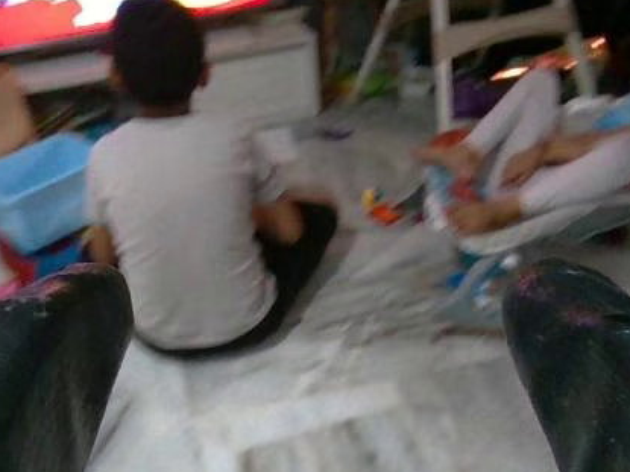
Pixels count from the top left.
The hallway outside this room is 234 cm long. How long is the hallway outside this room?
The hallway is 234 cm long.

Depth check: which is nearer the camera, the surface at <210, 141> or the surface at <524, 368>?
surface at <524, 368>

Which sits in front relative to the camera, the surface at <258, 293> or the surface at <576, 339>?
surface at <576, 339>

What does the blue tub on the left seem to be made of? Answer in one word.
Plastic

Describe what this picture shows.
A blurry indoor scene shows a person with short dark hair sitting on the floor with their back to the camera, facing a bright screen, while another person's bare feet and pale-trousered legs are visible on the right and two dark rounded shapes stick up at the bottom corners.

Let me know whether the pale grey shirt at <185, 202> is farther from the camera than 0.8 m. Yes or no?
Yes.

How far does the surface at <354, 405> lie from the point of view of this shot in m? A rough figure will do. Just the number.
1.11

